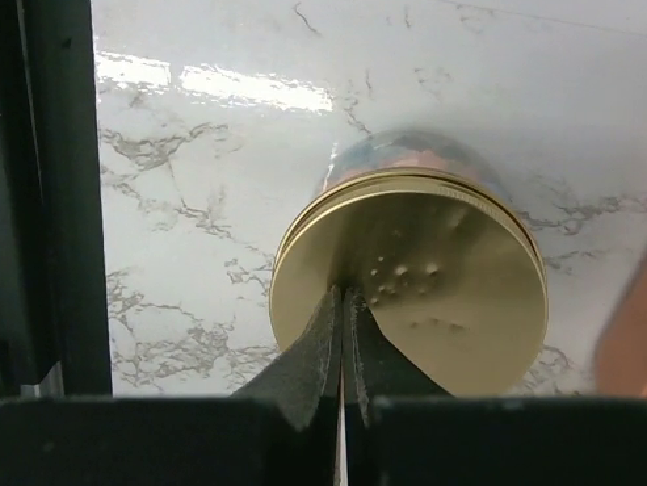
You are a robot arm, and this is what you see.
The camera sees the surface at (515, 318) at a depth of 0.148 meters.
Looking through the camera, the surface at (500, 439) is about 0.032 meters away.
The Euclidean distance from the surface at (420, 177) to the surface at (448, 97) measures 0.061 meters.
Between the surface at (420, 177) and the surface at (448, 97), the nearer to the camera turns out to be the surface at (420, 177).
From where the picture was taken, the surface at (124, 248) is about 0.233 meters away.
Of the surface at (536, 254) and the surface at (185, 141), the more remote from the camera is the surface at (185, 141).
Going straight from the surface at (185, 141) to the surface at (500, 439) covers 0.194 meters.
Measured point to point, the surface at (515, 318) and the surface at (124, 248) are 0.169 meters apart.
